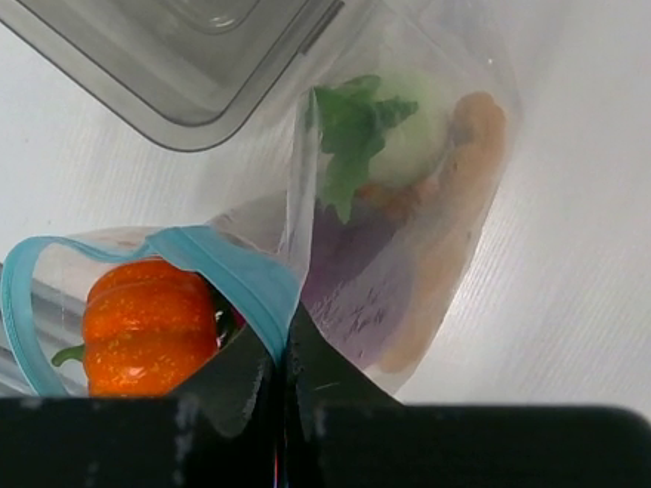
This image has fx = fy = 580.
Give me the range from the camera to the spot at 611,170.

405mm.

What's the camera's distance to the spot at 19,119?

419mm.

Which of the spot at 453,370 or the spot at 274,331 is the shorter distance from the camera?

The spot at 274,331.

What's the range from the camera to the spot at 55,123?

419mm.

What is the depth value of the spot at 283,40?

398mm.

